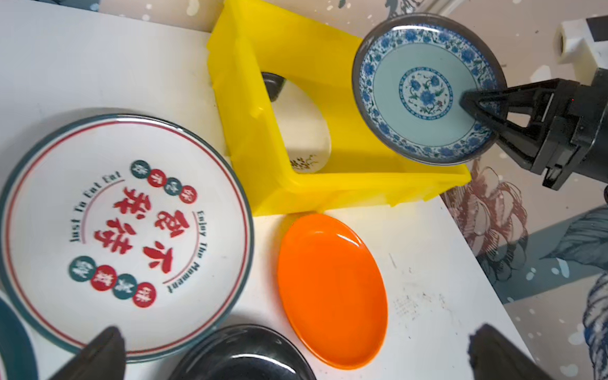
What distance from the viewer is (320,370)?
1.203 feet

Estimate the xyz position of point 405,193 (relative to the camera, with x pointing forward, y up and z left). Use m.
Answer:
(0.514, -0.001, -0.145)

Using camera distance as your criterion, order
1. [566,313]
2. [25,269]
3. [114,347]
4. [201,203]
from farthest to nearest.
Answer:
[566,313] > [201,203] > [25,269] > [114,347]

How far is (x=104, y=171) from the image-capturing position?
308mm

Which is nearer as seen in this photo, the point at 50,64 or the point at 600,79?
the point at 600,79

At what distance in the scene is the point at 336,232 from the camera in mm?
442

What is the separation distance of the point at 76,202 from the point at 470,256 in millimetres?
593

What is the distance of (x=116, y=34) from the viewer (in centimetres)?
38.4

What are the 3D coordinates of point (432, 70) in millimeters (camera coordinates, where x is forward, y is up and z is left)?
(346, 113, -129)

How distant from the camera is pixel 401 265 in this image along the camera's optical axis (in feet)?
1.679

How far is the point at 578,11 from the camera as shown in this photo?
52.5 cm

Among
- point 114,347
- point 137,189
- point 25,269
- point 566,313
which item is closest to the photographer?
point 114,347

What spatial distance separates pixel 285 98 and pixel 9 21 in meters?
0.311

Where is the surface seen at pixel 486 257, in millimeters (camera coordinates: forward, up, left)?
(695, -113, -342)

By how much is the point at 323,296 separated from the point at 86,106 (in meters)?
0.302

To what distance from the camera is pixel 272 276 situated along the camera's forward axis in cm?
37.8

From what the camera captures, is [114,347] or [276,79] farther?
[276,79]

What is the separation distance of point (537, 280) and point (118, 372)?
0.709 m

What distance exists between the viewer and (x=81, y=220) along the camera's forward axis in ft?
0.928

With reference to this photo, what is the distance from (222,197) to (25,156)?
0.166m

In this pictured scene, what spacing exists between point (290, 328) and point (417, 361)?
18.1 centimetres

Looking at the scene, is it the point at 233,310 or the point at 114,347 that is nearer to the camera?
the point at 114,347

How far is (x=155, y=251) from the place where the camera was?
309mm
